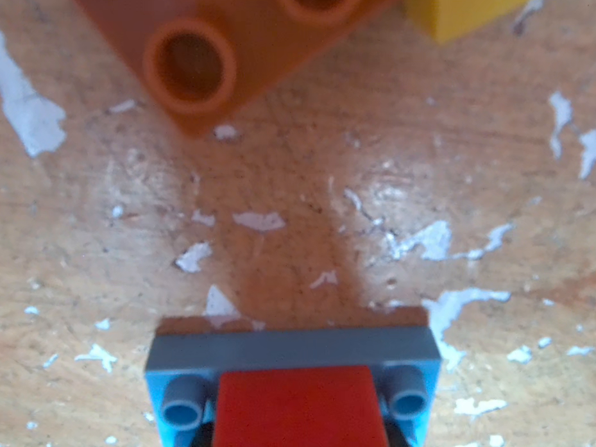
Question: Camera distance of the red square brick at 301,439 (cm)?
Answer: 8.0

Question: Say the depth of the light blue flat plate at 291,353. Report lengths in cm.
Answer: 9.5

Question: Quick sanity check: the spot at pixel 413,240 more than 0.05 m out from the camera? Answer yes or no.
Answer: Yes

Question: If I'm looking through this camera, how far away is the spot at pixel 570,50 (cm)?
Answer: 6.9

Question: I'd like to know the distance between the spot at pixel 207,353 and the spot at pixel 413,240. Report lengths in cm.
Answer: 4.9

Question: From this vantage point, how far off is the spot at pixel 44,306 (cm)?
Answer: 9.1

